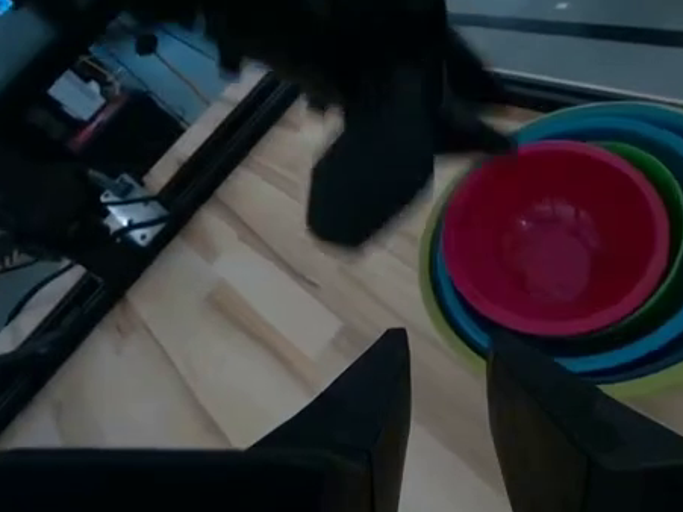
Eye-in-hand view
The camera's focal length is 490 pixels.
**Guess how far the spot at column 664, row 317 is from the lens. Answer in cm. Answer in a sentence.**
It's 21.5 centimetres away.

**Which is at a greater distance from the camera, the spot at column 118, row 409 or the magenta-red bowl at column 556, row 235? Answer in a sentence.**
The spot at column 118, row 409 is deeper.

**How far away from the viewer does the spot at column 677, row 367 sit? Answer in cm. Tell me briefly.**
Estimated at 19.9 centimetres.

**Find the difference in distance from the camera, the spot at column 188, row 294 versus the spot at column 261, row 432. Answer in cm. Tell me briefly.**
15.4 centimetres farther.

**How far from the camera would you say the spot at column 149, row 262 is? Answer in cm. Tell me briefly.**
Approximately 63.8 centimetres.

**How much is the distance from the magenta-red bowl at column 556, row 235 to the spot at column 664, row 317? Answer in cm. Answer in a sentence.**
I get 9.4 centimetres.

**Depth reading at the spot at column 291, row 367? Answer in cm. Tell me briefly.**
Depth: 42.6 centimetres.

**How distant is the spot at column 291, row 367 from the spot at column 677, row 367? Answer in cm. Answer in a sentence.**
I'd say 29.9 centimetres.

